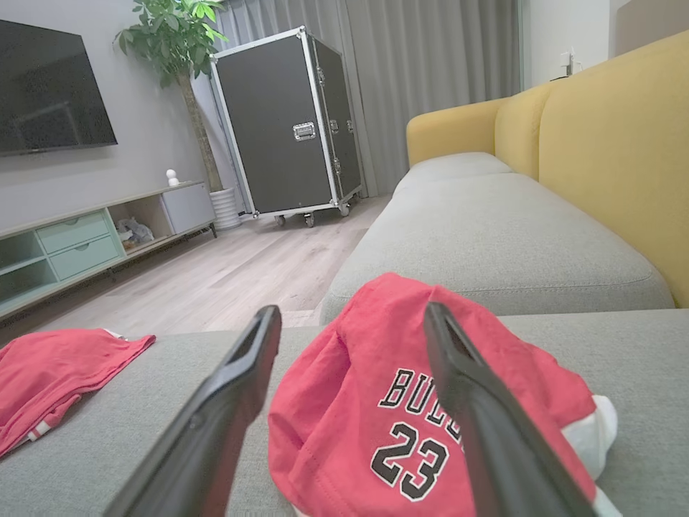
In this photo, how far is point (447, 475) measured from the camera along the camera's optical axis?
6.51 inches

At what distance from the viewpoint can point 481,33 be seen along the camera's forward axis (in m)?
3.057

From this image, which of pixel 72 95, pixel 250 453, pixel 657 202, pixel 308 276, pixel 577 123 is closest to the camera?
pixel 250 453

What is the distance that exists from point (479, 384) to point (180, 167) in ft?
11.778

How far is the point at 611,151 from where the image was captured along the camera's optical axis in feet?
2.479

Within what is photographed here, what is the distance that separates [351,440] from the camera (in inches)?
7.99

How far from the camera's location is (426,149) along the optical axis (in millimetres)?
2646

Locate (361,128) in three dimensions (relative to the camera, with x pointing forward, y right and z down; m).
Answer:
(3.500, 0.161, -1.243)

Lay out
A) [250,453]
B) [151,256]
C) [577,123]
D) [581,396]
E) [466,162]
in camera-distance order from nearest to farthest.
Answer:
[581,396]
[250,453]
[577,123]
[466,162]
[151,256]

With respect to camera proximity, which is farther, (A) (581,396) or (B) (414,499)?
(A) (581,396)

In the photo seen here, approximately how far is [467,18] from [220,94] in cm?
212.2

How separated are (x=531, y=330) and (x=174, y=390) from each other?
1.221ft

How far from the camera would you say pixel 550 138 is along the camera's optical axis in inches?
49.16

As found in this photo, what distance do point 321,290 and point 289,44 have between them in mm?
1765

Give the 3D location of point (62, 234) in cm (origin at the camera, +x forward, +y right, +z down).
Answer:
(189.6, -151.7, -12.9)

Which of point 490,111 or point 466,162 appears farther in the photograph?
point 490,111

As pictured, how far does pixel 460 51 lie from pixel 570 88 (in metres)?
2.432

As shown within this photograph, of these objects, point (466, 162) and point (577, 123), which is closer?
point (577, 123)

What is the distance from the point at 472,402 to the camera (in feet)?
0.230

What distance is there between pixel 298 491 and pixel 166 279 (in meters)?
2.223

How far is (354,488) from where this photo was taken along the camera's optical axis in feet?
0.589

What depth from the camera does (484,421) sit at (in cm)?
6.6

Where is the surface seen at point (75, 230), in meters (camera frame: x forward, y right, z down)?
(1.970, -1.499, -0.157)
